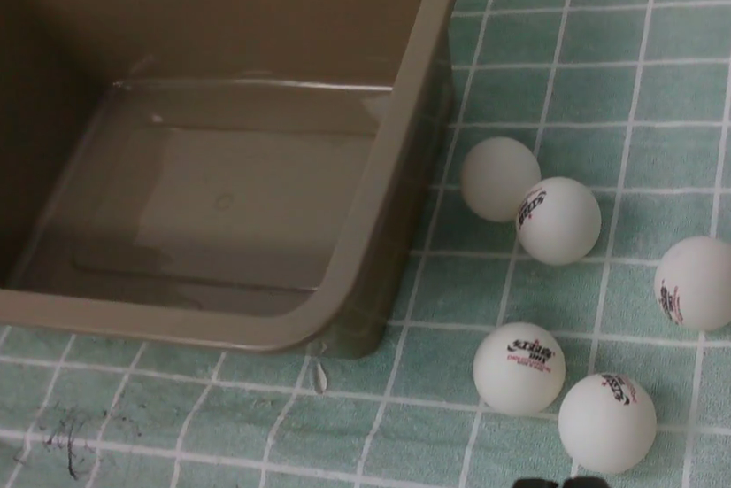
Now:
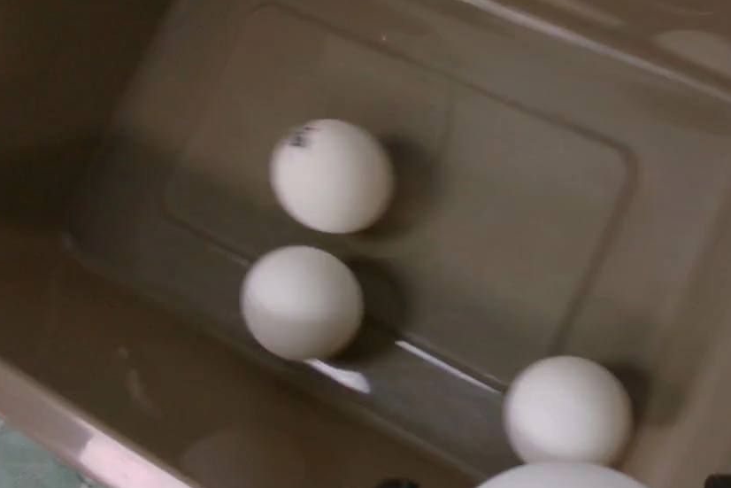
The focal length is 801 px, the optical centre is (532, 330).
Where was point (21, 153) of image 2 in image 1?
out of view
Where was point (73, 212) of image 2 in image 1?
[10, 284]
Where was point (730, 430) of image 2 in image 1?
[395, 164]
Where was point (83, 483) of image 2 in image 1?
[22, 456]
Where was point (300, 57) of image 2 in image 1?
[163, 154]
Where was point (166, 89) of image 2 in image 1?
[73, 197]
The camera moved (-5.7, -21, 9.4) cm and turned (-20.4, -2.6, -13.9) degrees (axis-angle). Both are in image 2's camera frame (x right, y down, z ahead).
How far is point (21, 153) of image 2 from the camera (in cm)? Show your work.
In image 1: out of view, so can't triangulate
Depth by eye ≈ 31.7 cm
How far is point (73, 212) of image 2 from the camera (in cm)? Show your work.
In image 1: (10, 284)
Lens distortion: small
With the camera's turn undone = (10, 284) rotated by (20.4, 2.6, 13.9) degrees = (67, -150)
Parallax in y = -150 − 212 = -362 px
Pixels from centre = -150 − 330 = -480 px
Depth = (focal length × move down − pixels from centre × move ahead) / parallax = (801 × (-21) − (-480) × 9.4) / (-362) = (-16821 − (-4512)) / (-362) = -12309 / (-362) = 34.0 cm
